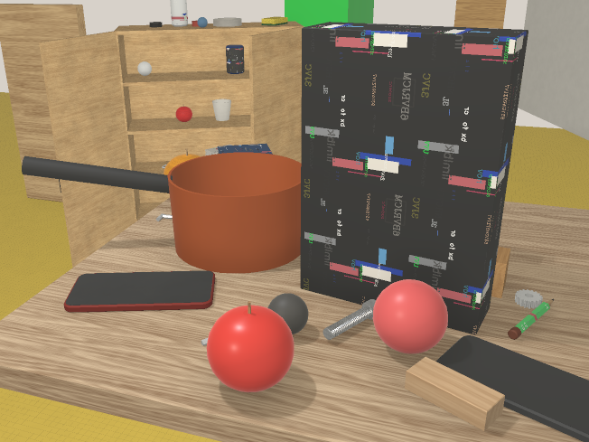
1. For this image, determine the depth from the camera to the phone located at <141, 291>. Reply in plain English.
Looks like 0.666 m.
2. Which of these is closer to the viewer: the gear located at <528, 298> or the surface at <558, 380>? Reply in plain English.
That would be the surface at <558, 380>.
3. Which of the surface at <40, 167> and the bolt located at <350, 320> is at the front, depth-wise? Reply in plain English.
The bolt located at <350, 320> sits closer.
